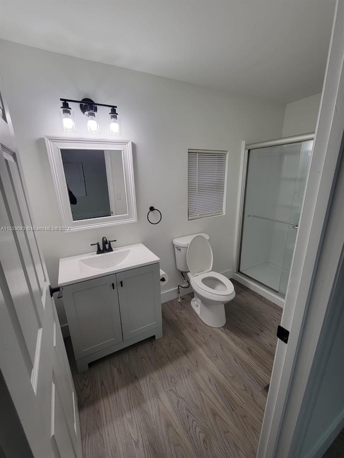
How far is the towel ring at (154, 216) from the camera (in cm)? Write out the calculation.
Edge pixels: (153, 206), (153, 225)
True span ≈ 19.8 cm
Apparent span = 225 − 206 = 19 px
Focal length ≈ 190 px
Distance from the camera = focal length × true span ÷ apparent span = 190 × 19.8 ÷ 19 = 198.0 cm
